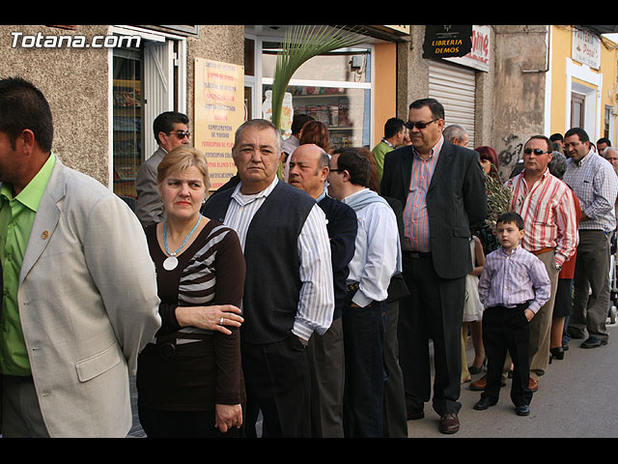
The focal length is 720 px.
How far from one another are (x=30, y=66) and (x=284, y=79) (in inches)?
90.0

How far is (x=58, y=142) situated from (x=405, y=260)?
352 cm

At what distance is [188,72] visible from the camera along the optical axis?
820 centimetres

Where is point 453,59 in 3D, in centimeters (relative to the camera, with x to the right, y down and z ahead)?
(282, -336, 1407)

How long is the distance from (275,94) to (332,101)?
18.4ft

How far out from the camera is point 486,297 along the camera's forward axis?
5891 mm

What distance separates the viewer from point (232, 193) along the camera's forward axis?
3729 mm

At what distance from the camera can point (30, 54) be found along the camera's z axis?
6461mm

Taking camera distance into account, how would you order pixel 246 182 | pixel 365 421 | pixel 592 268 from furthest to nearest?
pixel 592 268 > pixel 365 421 > pixel 246 182

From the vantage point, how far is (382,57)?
41.4ft

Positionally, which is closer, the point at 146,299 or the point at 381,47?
the point at 146,299

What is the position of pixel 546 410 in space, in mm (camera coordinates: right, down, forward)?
(1886, 1417, 5734)

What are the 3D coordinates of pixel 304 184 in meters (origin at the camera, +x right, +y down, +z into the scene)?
(-0.03, -0.28, 4.25)

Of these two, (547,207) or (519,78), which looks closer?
(547,207)

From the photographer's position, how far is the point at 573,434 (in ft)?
16.8

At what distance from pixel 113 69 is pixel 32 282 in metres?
5.71

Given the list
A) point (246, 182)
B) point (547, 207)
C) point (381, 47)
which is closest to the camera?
point (246, 182)

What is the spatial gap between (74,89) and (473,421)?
186 inches

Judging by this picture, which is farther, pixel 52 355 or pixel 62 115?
pixel 62 115

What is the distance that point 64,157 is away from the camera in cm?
680

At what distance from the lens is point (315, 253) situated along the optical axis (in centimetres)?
348

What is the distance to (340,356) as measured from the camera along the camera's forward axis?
13.3ft

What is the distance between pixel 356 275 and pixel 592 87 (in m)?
20.5
